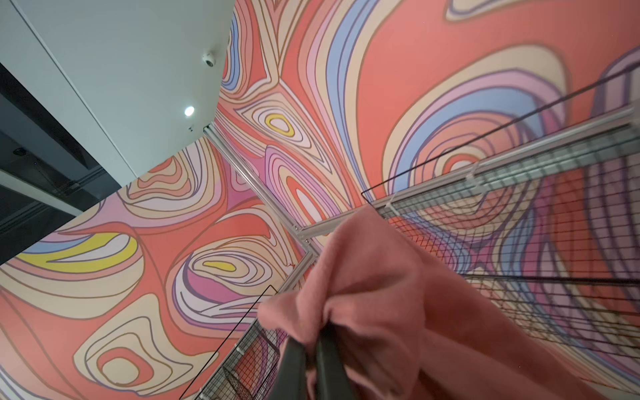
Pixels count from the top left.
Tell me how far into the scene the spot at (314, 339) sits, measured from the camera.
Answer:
~75 mm
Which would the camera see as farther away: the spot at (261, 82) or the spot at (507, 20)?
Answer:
the spot at (261, 82)
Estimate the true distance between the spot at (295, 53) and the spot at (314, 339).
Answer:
~472 mm
